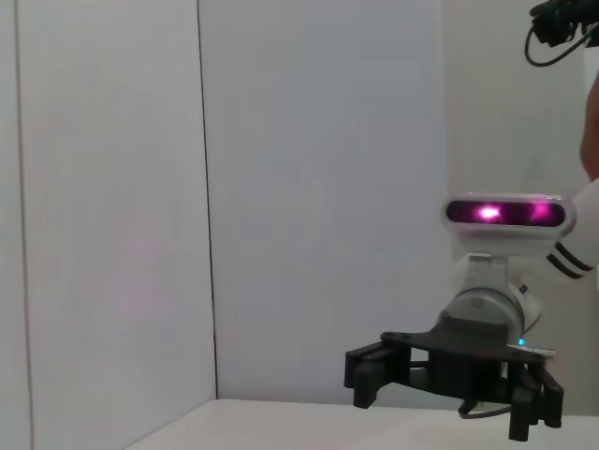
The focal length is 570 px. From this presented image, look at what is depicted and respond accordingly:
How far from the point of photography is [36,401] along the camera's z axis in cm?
58.3

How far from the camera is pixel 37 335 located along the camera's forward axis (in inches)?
23.16

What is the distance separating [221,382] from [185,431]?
0.547 feet

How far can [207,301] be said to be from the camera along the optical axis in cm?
91.2

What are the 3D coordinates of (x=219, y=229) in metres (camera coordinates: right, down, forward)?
(-0.120, 0.002, 0.926)

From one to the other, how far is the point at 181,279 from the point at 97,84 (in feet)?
0.991

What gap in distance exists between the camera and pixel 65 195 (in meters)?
0.633

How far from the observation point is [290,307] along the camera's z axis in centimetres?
89.7

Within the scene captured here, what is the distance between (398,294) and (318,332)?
13.8 centimetres

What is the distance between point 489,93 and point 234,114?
0.396 m

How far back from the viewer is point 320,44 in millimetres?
868

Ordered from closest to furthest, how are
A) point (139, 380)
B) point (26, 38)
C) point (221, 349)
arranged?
point (26, 38) → point (139, 380) → point (221, 349)

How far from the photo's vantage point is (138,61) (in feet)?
2.518

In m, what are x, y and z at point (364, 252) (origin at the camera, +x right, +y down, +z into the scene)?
(0.108, 0.038, 0.858)

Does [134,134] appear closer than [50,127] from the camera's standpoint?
No

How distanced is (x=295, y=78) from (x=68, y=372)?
0.526 meters

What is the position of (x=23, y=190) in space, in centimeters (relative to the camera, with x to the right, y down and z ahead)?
(-27.0, -3.7, 57.8)

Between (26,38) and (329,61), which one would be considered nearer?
(26,38)

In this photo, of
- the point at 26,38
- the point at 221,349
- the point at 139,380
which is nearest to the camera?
the point at 26,38

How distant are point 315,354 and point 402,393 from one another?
141mm

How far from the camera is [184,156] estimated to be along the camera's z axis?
86.8 centimetres

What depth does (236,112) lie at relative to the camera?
91.1cm

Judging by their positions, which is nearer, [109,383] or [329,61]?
[109,383]
